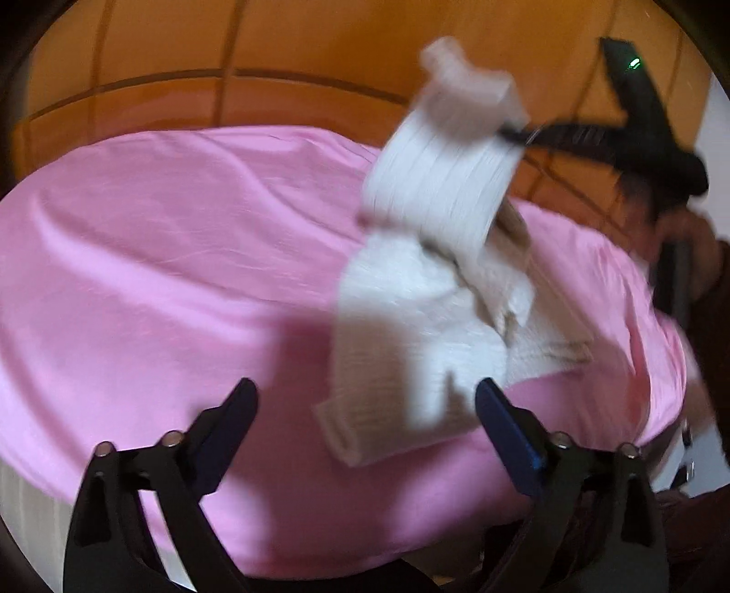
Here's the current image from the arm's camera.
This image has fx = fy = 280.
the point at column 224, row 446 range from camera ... 71 millimetres.
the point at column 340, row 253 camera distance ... 231 millimetres.
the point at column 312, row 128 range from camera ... 397 millimetres.
